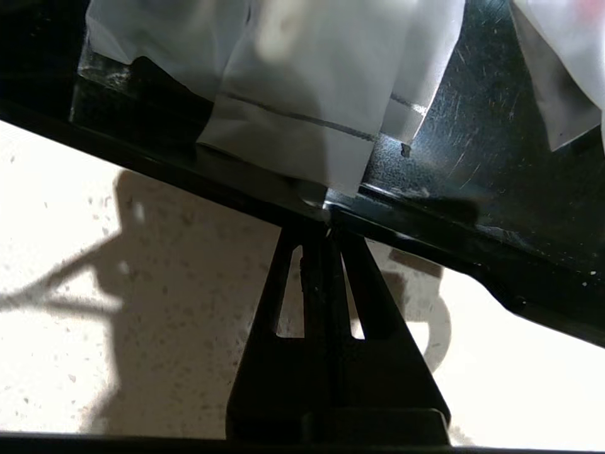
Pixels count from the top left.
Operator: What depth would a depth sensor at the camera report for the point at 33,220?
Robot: About 14.3 centimetres
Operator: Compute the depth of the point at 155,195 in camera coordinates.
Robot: About 14.1 centimetres
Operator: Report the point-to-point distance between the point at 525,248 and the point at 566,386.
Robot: About 7.4 centimetres
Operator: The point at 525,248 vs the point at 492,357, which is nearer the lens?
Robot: The point at 525,248
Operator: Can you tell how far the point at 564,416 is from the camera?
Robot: About 17.7 centimetres
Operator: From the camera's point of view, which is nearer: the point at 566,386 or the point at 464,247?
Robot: The point at 464,247
